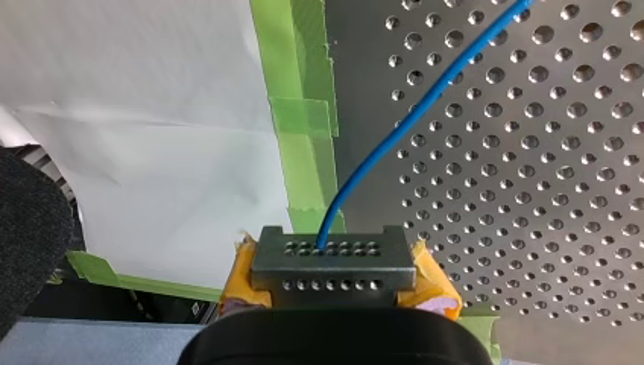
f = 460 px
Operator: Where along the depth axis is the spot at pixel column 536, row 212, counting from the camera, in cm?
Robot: 28.4 centimetres
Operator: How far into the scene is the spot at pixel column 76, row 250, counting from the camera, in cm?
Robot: 50.6 centimetres
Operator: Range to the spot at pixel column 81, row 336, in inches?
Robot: 19.4 inches
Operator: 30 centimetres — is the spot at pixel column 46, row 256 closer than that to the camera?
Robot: no
